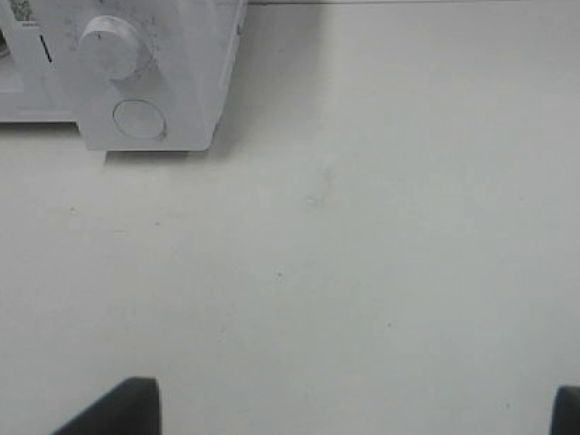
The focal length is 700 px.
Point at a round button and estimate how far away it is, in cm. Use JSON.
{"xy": [138, 118], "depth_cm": 49.3}
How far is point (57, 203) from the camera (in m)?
0.49
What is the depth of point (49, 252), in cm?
46.3
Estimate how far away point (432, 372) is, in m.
0.40
